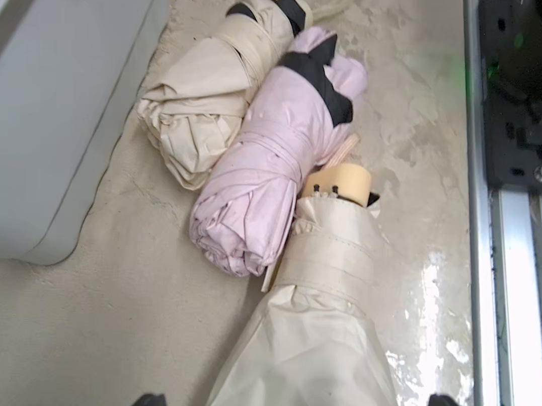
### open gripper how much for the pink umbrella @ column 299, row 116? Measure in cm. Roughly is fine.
5 cm

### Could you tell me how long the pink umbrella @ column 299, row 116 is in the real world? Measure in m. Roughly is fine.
0.16 m

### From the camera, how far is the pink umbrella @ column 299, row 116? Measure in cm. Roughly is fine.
22 cm

